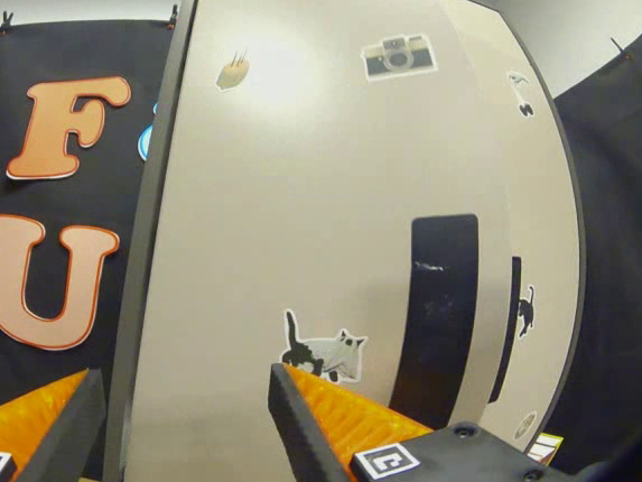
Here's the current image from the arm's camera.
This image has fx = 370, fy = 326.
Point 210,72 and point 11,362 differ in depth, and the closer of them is point 210,72.
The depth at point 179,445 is 23.1 cm.
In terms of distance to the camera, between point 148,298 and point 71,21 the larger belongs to point 71,21.
